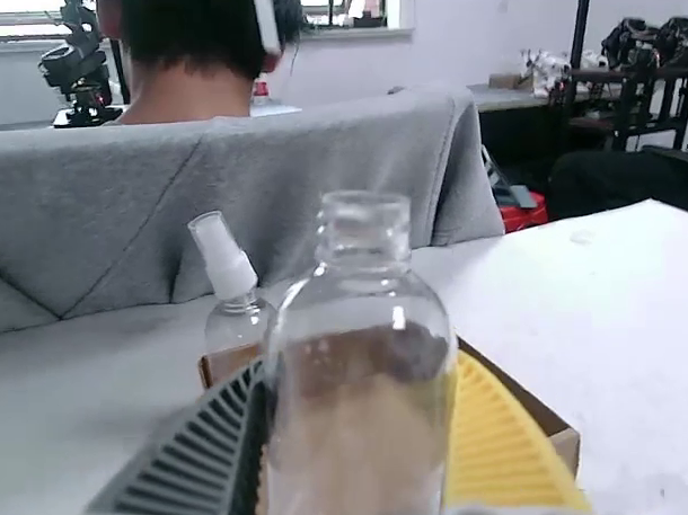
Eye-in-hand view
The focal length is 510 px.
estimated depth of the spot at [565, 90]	1.882 meters
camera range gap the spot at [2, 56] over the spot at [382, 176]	0.962 meters
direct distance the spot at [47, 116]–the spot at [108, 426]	1.461 meters
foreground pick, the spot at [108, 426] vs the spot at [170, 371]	The spot at [108, 426]
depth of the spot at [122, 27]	0.448 meters
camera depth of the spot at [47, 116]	1.495 meters
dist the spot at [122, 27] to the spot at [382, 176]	0.264 meters
